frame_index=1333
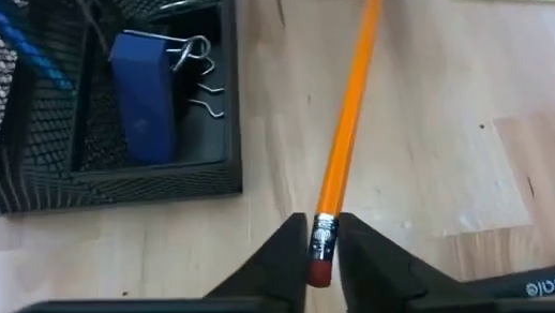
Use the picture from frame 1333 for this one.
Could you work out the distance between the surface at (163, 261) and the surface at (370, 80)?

12.3 cm

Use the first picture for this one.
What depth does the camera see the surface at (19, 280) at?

13.9 cm

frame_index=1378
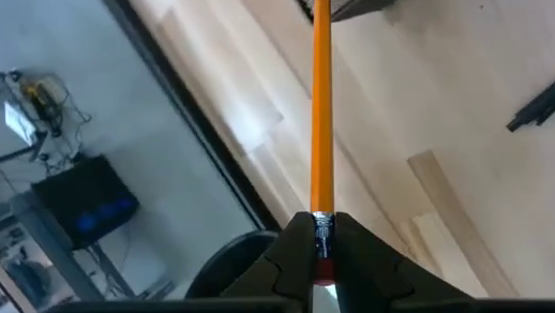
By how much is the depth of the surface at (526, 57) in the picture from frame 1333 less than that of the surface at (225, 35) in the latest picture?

18.0 cm

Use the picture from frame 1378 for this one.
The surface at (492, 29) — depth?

21.6 cm

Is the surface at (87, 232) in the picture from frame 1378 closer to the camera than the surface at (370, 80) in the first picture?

no

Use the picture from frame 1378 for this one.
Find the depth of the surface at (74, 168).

220.3 cm

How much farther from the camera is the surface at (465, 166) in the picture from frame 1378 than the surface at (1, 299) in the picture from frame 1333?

12.3 cm

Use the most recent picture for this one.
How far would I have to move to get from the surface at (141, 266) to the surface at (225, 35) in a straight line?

256.8 cm

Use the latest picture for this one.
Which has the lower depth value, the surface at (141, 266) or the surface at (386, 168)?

the surface at (386, 168)

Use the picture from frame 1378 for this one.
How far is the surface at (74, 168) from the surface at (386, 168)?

234.1 cm

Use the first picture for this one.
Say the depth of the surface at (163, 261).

13.9 cm

